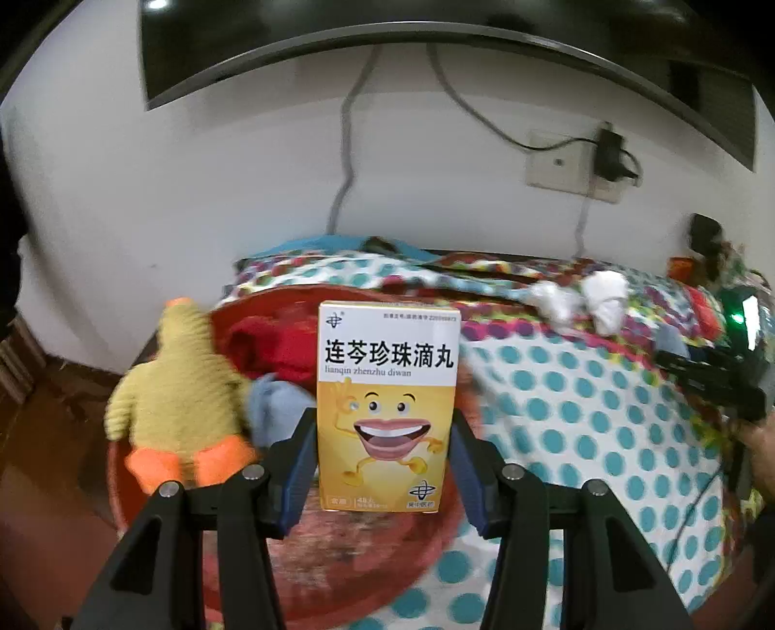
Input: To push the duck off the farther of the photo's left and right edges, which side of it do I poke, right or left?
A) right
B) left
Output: B)
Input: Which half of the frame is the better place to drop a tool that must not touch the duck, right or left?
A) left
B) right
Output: B)
